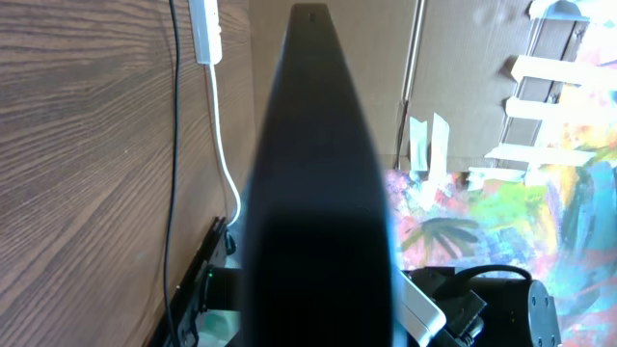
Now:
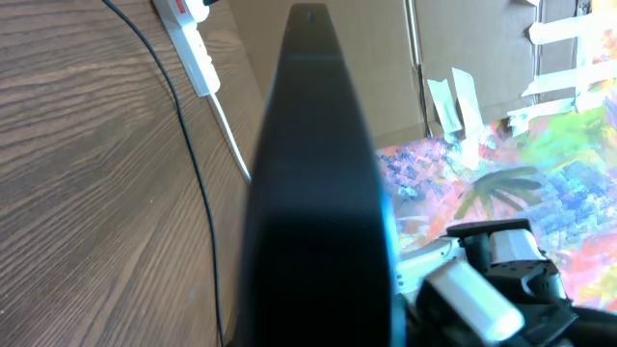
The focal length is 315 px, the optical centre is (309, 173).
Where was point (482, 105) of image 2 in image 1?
[450, 154]
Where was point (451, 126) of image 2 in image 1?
[418, 165]
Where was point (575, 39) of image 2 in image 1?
[539, 121]
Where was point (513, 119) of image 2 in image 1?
[472, 174]
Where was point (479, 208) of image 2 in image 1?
[421, 247]
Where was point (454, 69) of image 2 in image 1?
[436, 115]
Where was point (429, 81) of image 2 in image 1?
[411, 118]
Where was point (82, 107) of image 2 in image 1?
[86, 34]
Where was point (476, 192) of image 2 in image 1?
[422, 231]
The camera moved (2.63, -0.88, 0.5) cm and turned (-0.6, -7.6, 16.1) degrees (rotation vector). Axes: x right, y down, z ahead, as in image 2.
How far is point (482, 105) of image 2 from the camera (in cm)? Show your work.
Same point in image 1: (450, 154)
Lens distortion: small
Corrected for the turn = (450, 154) rotated by (0.6, 7.6, -16.1) degrees = (491, 102)
Parallax in x = 491 - 482 = 9 px, too small to triangulate
Depth ≈ 90.9 cm
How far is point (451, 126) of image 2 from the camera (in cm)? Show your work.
Same point in image 1: (418, 165)
Lens distortion: small
Corrected for the turn = (418, 165) rotated by (0.6, 7.6, -16.1) degrees = (459, 123)
Parallax in x = 459 - 451 = 8 px, too small to triangulate
Depth ≈ 93.9 cm
